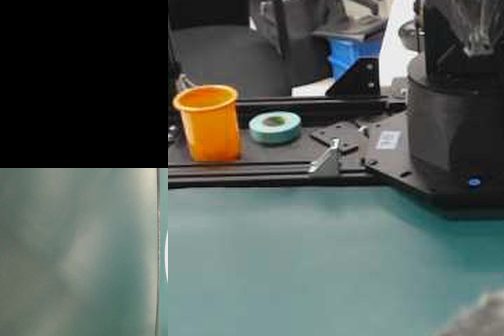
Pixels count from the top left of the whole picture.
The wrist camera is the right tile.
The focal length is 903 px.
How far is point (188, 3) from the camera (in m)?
1.92
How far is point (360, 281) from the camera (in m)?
0.67
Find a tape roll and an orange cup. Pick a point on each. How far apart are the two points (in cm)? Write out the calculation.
Tape roll: pixel (277, 127), depth: about 87.2 cm
Orange cup: pixel (213, 124), depth: about 82.3 cm
Difference across the image: about 5.0 cm
Depth difference = 87.2 - 82.3 = 4.9 cm
Total distance = sqrt(difference across the image^2 + depth difference^2) = sqrt(5.0^2 + 4.9^2) = 7.0 cm
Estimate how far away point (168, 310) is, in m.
0.64
